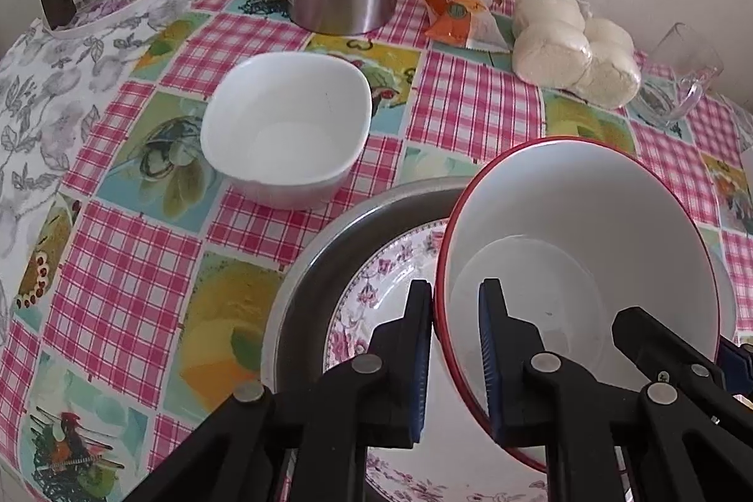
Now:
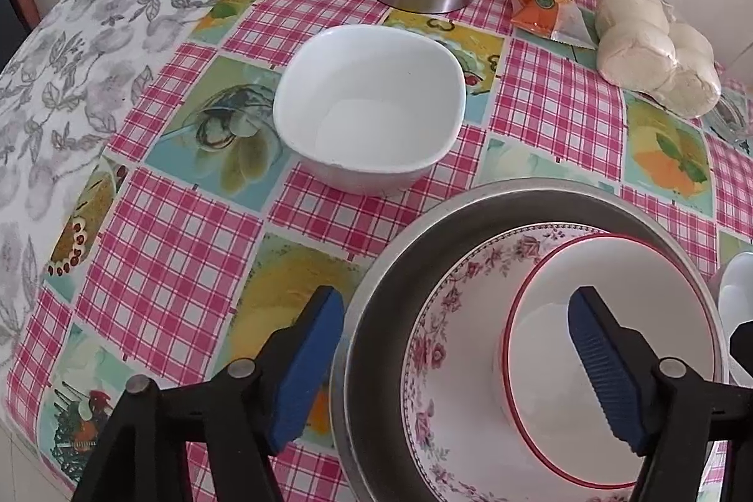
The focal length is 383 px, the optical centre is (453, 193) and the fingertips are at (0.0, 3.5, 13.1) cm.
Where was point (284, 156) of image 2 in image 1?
[218, 180]
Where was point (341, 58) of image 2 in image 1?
[260, 86]
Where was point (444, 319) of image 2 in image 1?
[362, 315]
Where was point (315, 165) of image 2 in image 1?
[242, 185]
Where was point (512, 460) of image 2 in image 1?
[454, 444]
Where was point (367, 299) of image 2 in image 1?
[286, 302]
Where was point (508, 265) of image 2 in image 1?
[421, 260]
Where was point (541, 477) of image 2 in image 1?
[480, 464]
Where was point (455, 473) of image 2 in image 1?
[389, 461]
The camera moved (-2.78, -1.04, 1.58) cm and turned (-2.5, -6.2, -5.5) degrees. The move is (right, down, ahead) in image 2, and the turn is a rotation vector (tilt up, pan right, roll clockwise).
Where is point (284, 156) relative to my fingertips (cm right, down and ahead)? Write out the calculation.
Same point in image 1: (218, 180)
Lens distortion: too large to triangulate
Depth ≈ 24.8 cm
Right of the camera ≈ -11.8 cm
Down from the camera ≈ -2.6 cm
From the fingertips = (right, down, depth) − fingertips = (-11.8, -2.6, 24.8) − (0.0, 3.5, 13.1) = (-11.8, -6.1, 11.7) cm
Between the fingers? no
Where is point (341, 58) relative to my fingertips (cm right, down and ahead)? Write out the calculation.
Same point in image 1: (260, 86)
Lens distortion: too large to triangulate
Depth ≈ 24.2 cm
Right of the camera ≈ -7.6 cm
Down from the camera ≈ -9.2 cm
From the fingertips = (right, down, depth) − fingertips = (-7.6, -9.2, 24.2) − (0.0, 3.5, 13.1) = (-7.6, -12.7, 11.1) cm
Between the fingers? no
